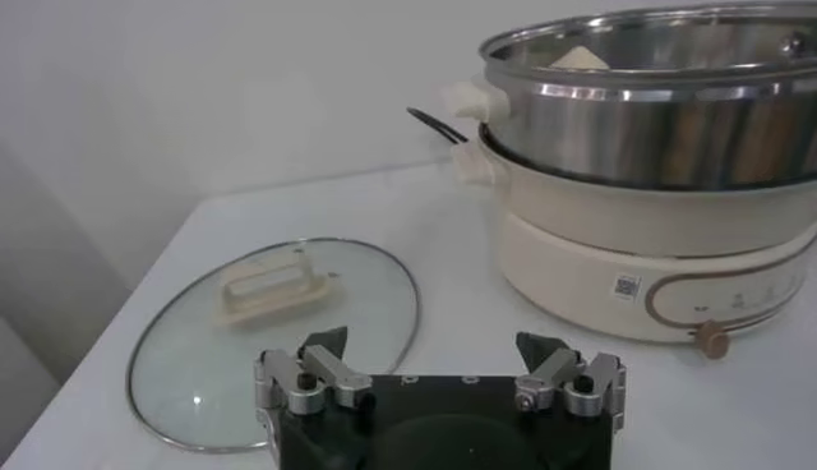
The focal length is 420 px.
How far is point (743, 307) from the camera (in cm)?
30.8
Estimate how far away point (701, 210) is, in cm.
26.9
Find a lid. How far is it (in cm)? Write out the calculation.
Pixel: (319, 284)
Endpoints: (137, 416), (401, 264)
Size in the image = sqrt((401 - 137)^2 + (416 - 264)^2) = 305 px
Real size ≈ 27.4 cm
Depth = focal length * real size / size in the image = 420 * 27.4 / 305 = 37.7 cm
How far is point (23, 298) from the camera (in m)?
0.757
